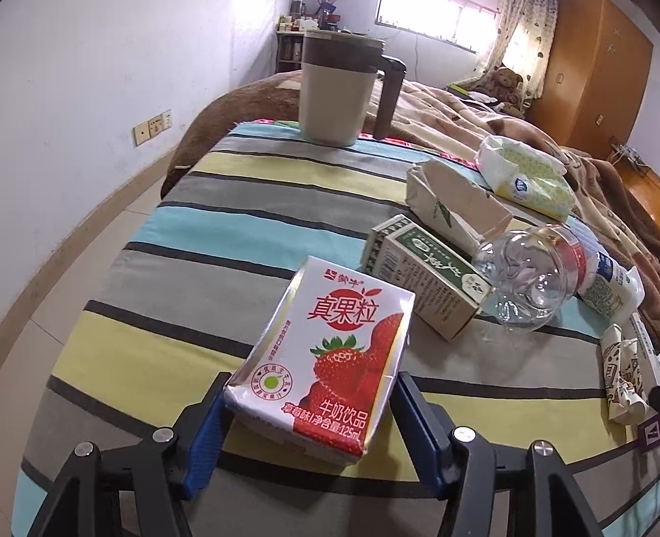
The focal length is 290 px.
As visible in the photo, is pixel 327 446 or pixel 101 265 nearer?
pixel 327 446

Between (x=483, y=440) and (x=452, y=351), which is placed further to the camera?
(x=452, y=351)

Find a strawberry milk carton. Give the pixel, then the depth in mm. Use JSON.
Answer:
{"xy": [333, 348], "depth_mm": 99}

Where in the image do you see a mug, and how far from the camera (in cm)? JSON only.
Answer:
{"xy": [338, 97], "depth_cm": 26.0}

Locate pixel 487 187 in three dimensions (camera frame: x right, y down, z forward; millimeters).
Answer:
(197, -106, 317)

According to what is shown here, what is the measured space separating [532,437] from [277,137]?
356 millimetres

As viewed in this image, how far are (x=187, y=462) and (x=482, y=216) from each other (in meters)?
0.249

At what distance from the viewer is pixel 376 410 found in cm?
8.4

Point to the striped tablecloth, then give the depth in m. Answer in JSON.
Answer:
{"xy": [177, 272], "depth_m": 0.154}

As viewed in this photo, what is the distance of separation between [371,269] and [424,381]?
0.233ft

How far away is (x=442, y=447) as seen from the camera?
0.066m

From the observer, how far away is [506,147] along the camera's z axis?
0.297 meters

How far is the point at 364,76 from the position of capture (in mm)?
239

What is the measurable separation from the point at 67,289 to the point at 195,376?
0.972m

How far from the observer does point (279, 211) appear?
0.207 meters

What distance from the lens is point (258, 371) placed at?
0.090m

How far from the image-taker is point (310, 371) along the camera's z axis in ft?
0.301

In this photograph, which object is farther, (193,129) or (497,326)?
(193,129)

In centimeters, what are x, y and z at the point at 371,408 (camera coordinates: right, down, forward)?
(1.4, 4.4, 8.4)

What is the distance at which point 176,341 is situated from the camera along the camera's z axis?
0.124m

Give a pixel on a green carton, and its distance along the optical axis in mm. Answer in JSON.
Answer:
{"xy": [427, 277], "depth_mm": 142}
